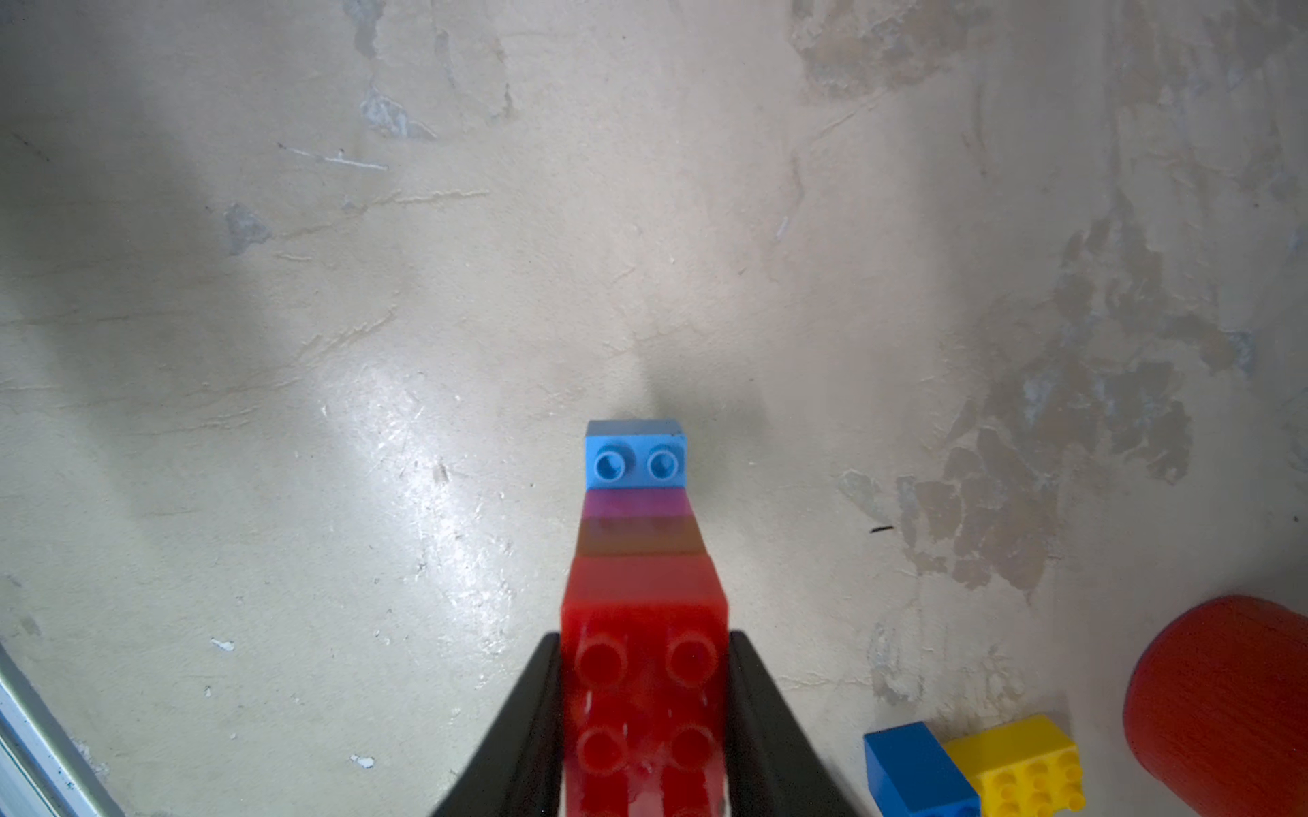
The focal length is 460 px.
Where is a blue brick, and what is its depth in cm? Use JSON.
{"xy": [920, 784], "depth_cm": 20.8}
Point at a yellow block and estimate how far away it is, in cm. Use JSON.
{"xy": [1019, 761], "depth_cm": 22.2}
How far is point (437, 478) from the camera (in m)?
0.201
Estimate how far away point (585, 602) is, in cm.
8.3
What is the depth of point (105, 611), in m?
0.199
